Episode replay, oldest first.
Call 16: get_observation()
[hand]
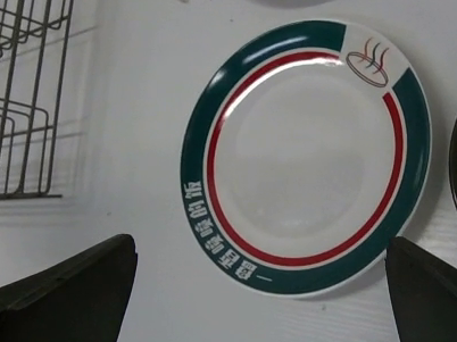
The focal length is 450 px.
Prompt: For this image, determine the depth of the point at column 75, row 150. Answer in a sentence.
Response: The distance between the camera and the point at column 75, row 150 comes out to 0.444 m.

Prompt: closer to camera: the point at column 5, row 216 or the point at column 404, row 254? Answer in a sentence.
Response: Of the point at column 5, row 216 and the point at column 404, row 254, the camera is closer to the point at column 404, row 254.

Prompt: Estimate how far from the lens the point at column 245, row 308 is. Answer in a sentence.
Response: Seen from the camera, the point at column 245, row 308 lies at a depth of 0.293 m.

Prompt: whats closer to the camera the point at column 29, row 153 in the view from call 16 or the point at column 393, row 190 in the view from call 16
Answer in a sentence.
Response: For the point at column 29, row 153 in the view from call 16 versus the point at column 393, row 190 in the view from call 16, closer to the camera is the point at column 393, row 190 in the view from call 16.

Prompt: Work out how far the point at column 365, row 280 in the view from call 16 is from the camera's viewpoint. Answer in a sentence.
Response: Along the camera's viewing axis, the point at column 365, row 280 in the view from call 16 is 0.248 m out.

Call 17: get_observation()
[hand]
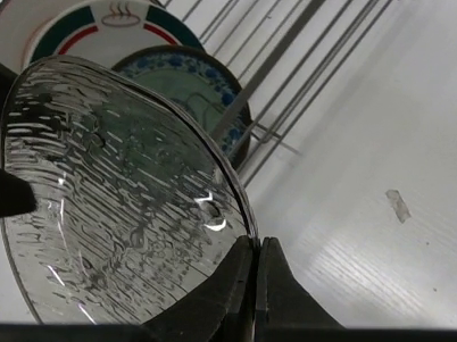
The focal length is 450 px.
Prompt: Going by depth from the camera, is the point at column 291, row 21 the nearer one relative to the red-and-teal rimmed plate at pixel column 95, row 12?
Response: No.

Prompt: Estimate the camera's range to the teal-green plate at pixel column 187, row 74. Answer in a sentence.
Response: Looking through the camera, the teal-green plate at pixel column 187, row 74 is about 0.406 m away.

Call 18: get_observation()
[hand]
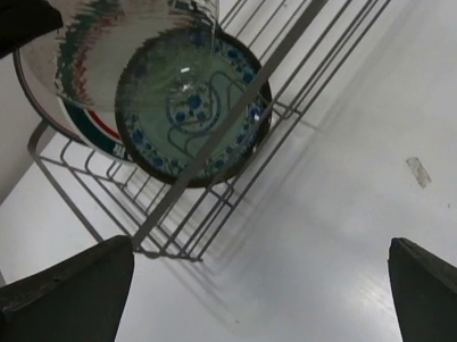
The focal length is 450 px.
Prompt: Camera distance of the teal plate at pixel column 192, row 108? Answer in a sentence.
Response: The distance between the lens and the teal plate at pixel column 192, row 108 is 0.429 m.

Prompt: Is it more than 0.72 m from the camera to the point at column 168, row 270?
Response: No.

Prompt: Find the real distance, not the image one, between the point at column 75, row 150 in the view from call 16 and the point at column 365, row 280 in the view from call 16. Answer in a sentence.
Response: Going straight from the point at column 75, row 150 in the view from call 16 to the point at column 365, row 280 in the view from call 16 covers 0.308 m.

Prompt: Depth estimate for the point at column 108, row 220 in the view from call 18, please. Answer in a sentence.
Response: The distance between the camera and the point at column 108, row 220 in the view from call 18 comes out to 0.551 m.

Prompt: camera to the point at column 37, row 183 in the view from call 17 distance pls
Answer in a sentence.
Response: The distance between the camera and the point at column 37, row 183 in the view from call 17 comes out to 0.197 m.

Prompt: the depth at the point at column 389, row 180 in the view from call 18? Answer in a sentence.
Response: The estimated depth of the point at column 389, row 180 in the view from call 18 from the camera is 0.359 m.

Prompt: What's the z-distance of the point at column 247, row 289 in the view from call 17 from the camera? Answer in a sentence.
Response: The point at column 247, row 289 in the view from call 17 sits 0.099 m from the camera.

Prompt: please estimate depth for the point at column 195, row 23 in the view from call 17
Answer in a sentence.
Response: In camera coordinates, the point at column 195, row 23 in the view from call 17 has a depth of 0.612 m.

